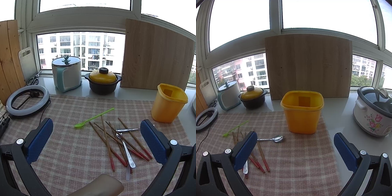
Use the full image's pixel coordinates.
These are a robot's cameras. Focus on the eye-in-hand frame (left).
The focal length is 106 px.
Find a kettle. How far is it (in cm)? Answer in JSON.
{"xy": [67, 73], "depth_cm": 50.8}
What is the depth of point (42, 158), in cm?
24.8
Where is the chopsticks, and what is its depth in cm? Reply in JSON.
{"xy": [114, 139], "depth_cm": 33.1}
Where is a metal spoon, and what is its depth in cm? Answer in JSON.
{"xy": [127, 129], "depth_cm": 36.2}
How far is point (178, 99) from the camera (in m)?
0.306
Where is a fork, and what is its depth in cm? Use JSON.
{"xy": [124, 146], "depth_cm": 30.3}
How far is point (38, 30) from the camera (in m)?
0.536
